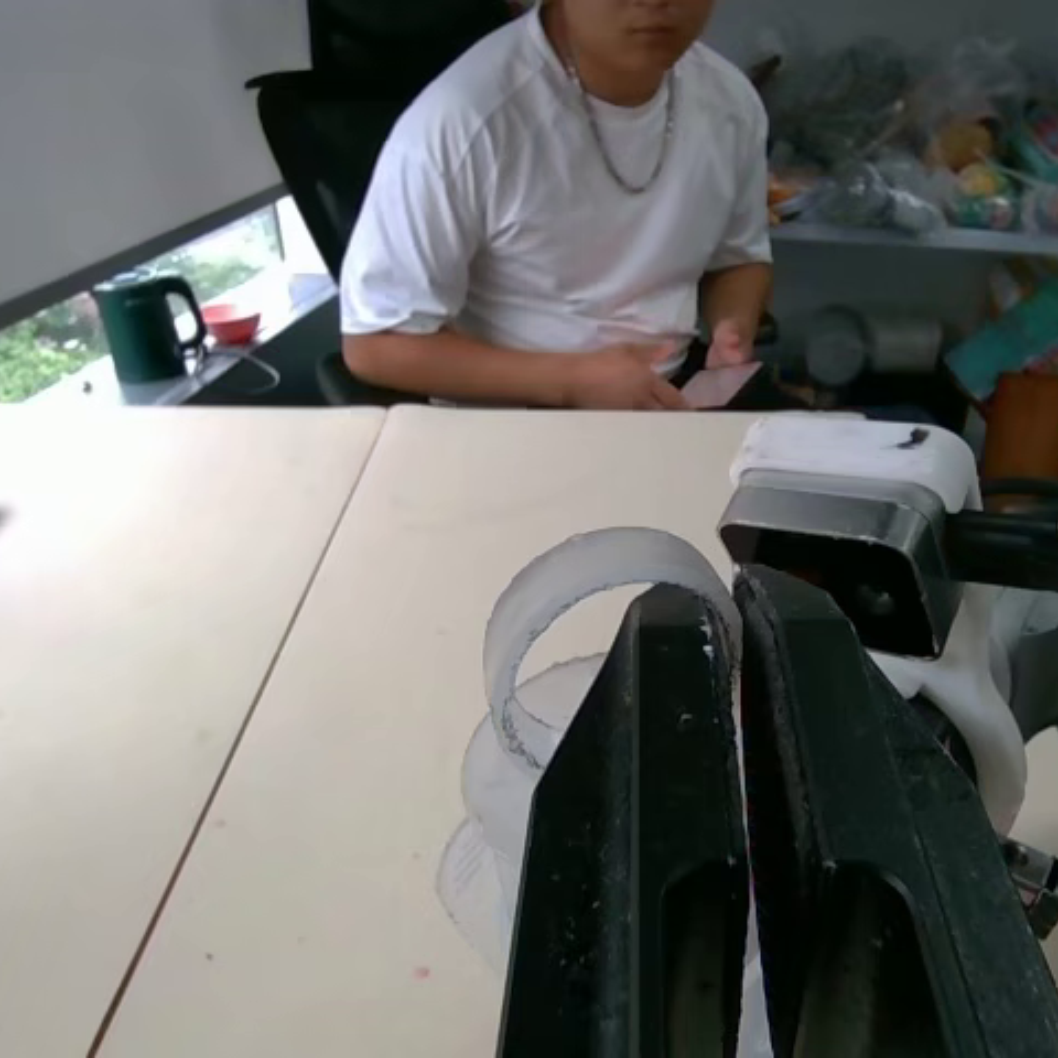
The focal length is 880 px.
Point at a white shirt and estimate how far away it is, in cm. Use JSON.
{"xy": [497, 230], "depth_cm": 94.8}
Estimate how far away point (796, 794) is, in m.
0.065
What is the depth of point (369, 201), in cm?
92.9
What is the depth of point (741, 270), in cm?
118.9
